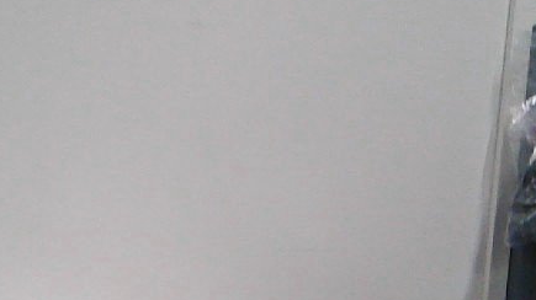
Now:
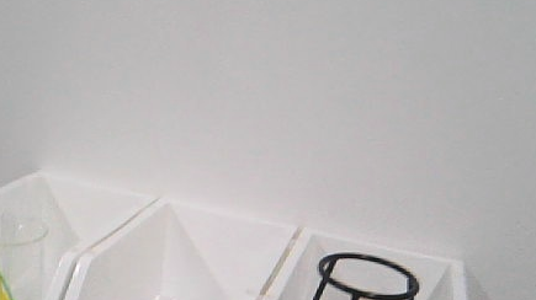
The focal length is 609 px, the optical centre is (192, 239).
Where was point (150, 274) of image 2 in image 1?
out of view
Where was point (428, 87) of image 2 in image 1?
[196, 224]
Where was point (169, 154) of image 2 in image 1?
[14, 289]
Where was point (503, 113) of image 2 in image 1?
[245, 238]
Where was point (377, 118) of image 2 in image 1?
[167, 247]
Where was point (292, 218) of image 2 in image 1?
out of view
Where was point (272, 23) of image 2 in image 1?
[87, 188]
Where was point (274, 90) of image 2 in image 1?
[93, 233]
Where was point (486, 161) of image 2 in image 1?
[241, 270]
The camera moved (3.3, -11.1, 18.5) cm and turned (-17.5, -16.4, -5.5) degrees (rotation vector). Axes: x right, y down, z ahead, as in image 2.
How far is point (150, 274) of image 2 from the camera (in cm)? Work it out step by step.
Same point in image 1: out of view, so can't triangulate
Estimated depth: about 65.5 cm
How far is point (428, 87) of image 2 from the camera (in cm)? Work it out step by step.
Same point in image 1: (196, 224)
Lens distortion: small
Without the rotation = (196, 224) rotated by (17.5, 16.4, 5.5) degrees = (394, 34)
Parallax in y = 34 - 87 = -53 px
Pixels from centre = 34 - 239 = -205 px
Depth = (focal length * move down - pixels from centre * move ahead) / parallax = (609 * (-11.1) - (-205) * 18.5) / (-53) = (-6759.9 - (-3792.5)) / (-53) = -2967.4 / (-53) = 56.0 cm
